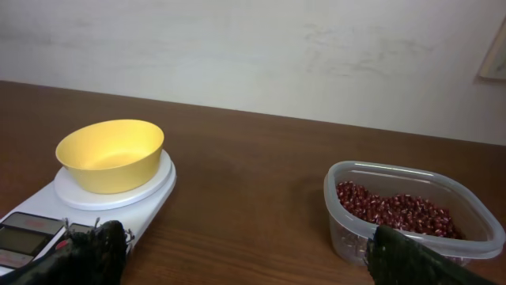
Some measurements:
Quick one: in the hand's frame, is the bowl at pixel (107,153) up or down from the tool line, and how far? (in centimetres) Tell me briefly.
It's 9 centimetres down.
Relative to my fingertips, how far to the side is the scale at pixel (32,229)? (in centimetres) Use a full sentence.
The lateral move that lines the hand up with the scale at pixel (32,229) is 23 centimetres to the left.
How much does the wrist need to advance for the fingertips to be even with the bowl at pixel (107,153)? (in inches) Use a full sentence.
The approach depth from the fingertips to the bowl at pixel (107,153) is about 10 inches.
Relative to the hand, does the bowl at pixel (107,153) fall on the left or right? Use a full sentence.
For alignment with the bowl at pixel (107,153), the direction of travel is left.
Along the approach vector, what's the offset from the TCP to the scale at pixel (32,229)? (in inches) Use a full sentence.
Only counting the approach direction, the scale at pixel (32,229) is forward of the fingertip plane by 5 inches.
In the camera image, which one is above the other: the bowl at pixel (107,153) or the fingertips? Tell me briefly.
The bowl at pixel (107,153) appears above the fingertips in the camera image.
